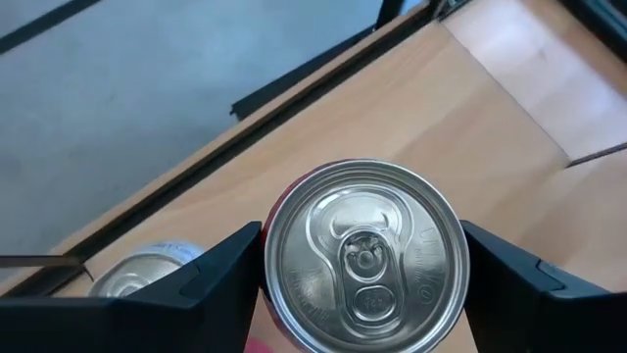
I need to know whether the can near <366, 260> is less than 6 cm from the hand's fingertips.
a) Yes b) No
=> a) Yes
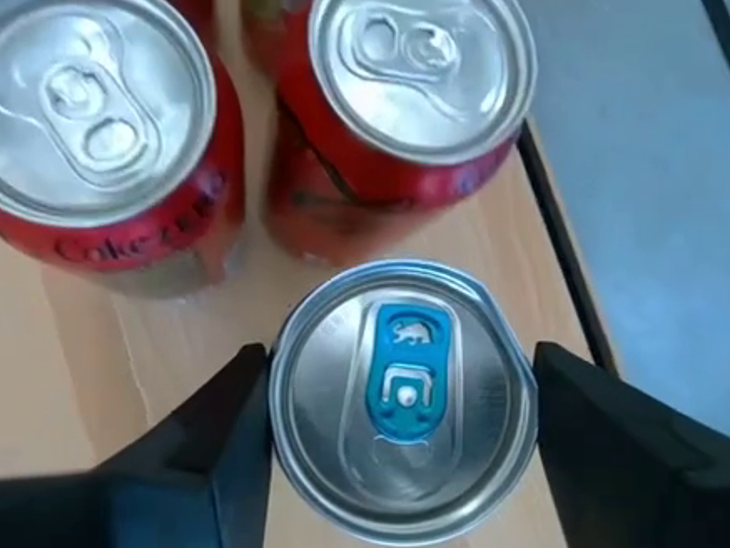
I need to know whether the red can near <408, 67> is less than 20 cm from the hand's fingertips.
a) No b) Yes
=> b) Yes
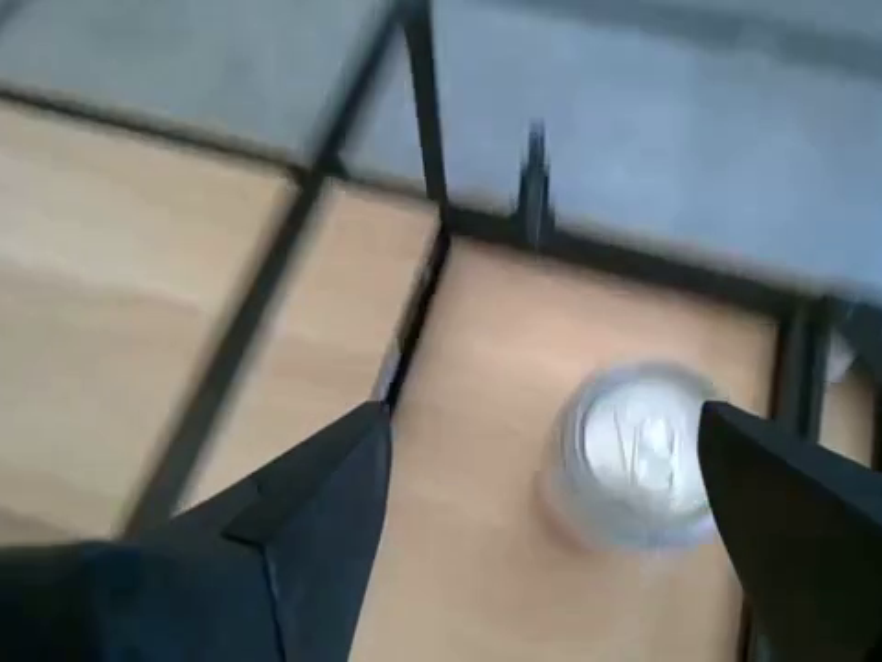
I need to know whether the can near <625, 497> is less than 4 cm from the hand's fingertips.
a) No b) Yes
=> a) No
